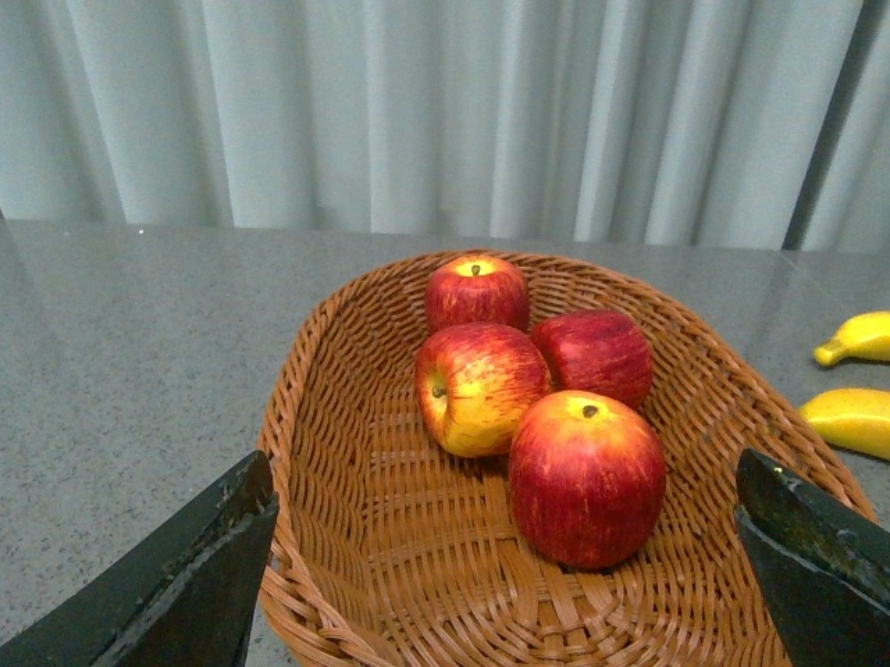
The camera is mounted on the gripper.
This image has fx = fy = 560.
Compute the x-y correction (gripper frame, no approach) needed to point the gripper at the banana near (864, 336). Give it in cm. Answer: right: 30.8, then down: 13.5
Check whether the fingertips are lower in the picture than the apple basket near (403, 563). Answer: no
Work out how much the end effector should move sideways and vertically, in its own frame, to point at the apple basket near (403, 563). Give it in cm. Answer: left: 2.7, then down: 13.7
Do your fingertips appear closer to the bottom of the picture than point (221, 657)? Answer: no
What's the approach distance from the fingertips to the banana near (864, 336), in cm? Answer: 28.3
